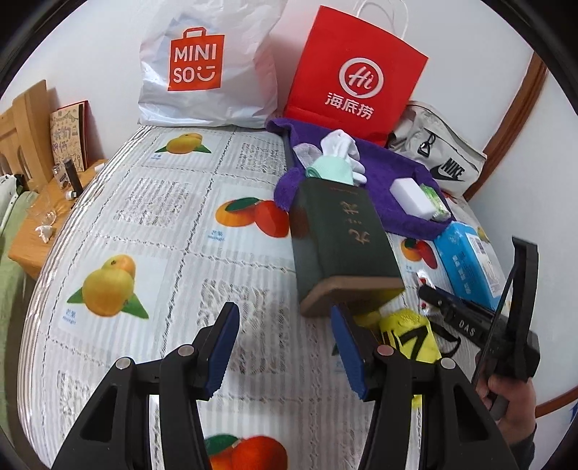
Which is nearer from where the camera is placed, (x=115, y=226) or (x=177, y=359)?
(x=177, y=359)

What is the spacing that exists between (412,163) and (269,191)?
357 mm

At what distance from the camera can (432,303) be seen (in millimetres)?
215

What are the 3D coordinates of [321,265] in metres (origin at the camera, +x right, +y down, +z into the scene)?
(0.026, 0.010, 0.157)

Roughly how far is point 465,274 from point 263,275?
0.956 ft

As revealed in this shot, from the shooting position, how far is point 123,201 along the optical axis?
202mm

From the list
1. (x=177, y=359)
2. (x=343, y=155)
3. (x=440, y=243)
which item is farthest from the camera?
(x=440, y=243)

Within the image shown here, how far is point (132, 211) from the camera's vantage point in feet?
0.655

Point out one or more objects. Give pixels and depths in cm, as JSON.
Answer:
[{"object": "red paper bag", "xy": [354, 76], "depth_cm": 29.2}, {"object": "beige Nike bag", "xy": [441, 159], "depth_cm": 40.0}, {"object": "white MINISO bag", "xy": [202, 69], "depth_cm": 21.6}]

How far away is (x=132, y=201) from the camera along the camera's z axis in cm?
20.6

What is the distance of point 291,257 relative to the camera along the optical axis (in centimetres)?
22.3

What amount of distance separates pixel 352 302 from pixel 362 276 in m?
0.029

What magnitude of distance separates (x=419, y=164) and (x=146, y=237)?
0.529 m

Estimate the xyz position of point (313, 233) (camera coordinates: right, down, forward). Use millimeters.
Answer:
(22, -14, 175)

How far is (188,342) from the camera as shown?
0.150m

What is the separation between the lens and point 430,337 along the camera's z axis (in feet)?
0.639

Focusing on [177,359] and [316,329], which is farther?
[316,329]

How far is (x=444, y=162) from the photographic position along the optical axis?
404 mm
